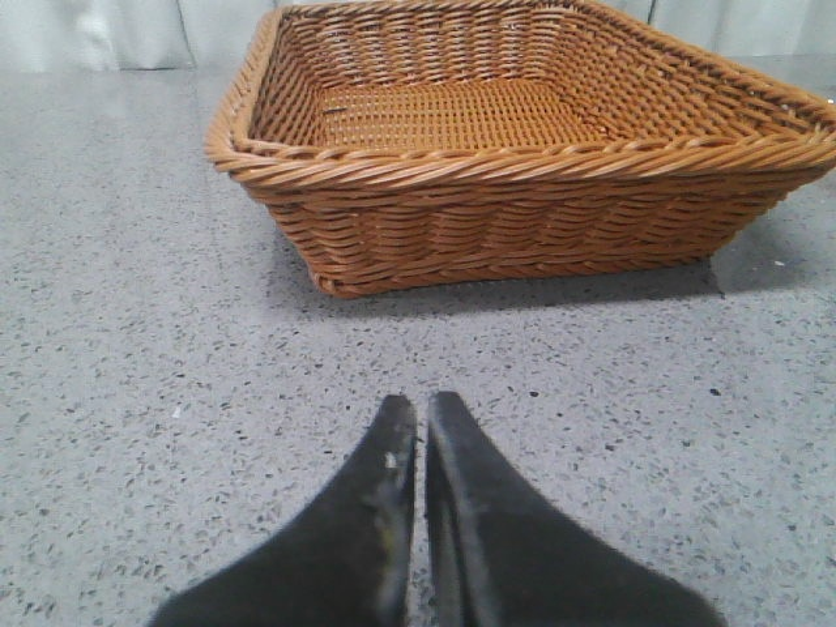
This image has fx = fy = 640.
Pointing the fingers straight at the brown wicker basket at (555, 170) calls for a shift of 4.6 cm to the right and 3.4 cm up.
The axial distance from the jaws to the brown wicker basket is 11.0 cm.
